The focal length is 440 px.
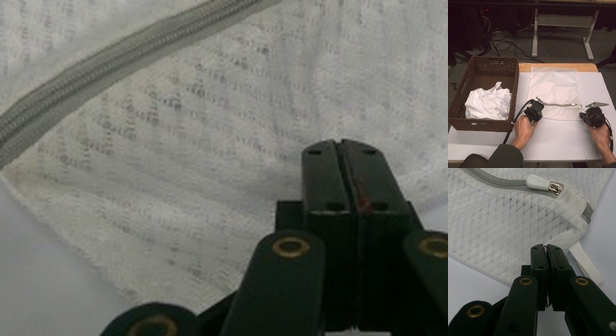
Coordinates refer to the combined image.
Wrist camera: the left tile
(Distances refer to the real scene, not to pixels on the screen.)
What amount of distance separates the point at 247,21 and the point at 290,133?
36 mm

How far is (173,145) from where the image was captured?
0.121 meters

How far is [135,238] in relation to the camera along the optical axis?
12.2 centimetres

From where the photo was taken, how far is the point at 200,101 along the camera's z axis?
0.399ft

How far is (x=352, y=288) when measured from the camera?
77mm

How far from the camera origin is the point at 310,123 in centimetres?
11.9

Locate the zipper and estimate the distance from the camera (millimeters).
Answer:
(171, 31), 130 millimeters

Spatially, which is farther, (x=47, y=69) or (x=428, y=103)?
(x=47, y=69)

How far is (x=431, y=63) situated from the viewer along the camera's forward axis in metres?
0.115

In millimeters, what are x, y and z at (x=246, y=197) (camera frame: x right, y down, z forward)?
(6, 8, 118)

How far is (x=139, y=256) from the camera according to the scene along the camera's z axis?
0.396 ft

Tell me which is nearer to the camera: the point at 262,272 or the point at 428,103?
the point at 262,272

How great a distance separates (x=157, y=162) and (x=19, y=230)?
0.042 m

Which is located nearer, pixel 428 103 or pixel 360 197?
pixel 360 197

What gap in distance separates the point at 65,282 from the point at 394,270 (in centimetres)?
8.7

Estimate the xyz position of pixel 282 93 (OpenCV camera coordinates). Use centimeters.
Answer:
(1.7, -2.1, 12.1)

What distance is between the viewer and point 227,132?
0.393 ft
